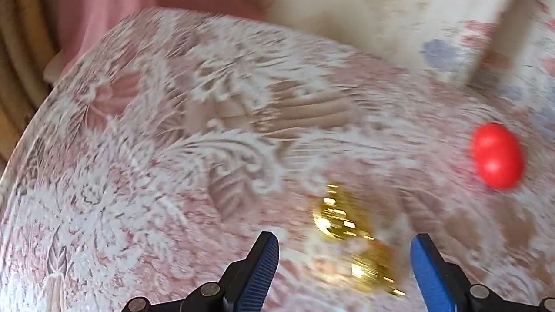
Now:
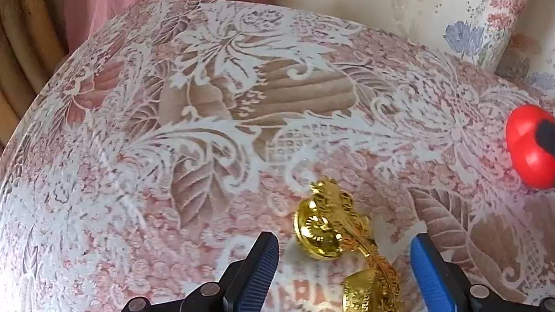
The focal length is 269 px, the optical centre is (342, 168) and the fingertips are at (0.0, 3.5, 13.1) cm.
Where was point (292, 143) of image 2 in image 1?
[305, 153]
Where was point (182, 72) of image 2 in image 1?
[201, 86]
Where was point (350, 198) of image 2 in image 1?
[353, 196]
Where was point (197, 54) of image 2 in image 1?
[213, 70]
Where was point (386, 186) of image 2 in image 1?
[378, 187]
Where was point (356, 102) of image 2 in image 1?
[353, 119]
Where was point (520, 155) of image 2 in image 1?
[484, 163]
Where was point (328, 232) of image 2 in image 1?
[338, 223]
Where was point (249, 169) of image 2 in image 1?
[273, 174]
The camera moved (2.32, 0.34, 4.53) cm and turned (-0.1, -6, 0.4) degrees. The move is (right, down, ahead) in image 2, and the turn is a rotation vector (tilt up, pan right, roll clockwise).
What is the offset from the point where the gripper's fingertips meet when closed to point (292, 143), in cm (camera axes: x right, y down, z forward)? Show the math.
Same point in image 1: (305, 153)
Lens distortion: small
With the camera's turn undone = (305, 153) rotated by (0.1, 6, -0.4) degrees = (333, 153)
Parallax in x = 333 - 292 = 41 px
Pixels from centre = 333 - 342 = -9 px
Depth = (focal length × move right - pixels from centre × move ahead) / parallax = (269 × 2.32 - (-9) × 4.53) / 41 = (624.08 - (-40.77)) / 41 = 664.85 / 41 = 16.2 cm
Right of the camera = (x - centre x) × depth / focal length = (292 - 342) × 16.2 / 269 = -3.0 cm
Down from the camera = (y - centre y) × depth / focal length = (143 - 168) × 16.2 / 269 = -1.5 cm
From the fingertips = (right, down, depth) - fingertips = (-3.0, -1.5, 16.2) - (0.0, 3.5, 13.1) = (-3.0, -5.0, 3.1) cm
Would closing now pinch that exact spot? no
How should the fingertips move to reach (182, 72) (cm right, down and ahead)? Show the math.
Same point in image 1: (201, 86)
Lens distortion: too large to triangulate
Estimated depth ≈ 17.4 cm
Right of the camera ≈ -12.6 cm
Down from the camera ≈ -7.6 cm
From the fingertips = (right, down, depth) - fingertips = (-12.6, -7.6, 17.4) - (0.0, 3.5, 13.1) = (-12.6, -11.1, 4.3) cm
Would closing now pinch that exact spot? no
